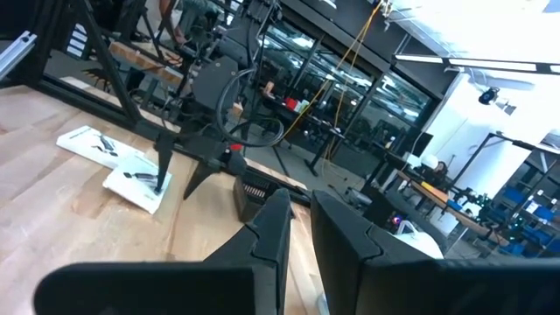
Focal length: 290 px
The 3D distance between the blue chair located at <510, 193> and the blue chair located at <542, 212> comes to 36.1 cm.
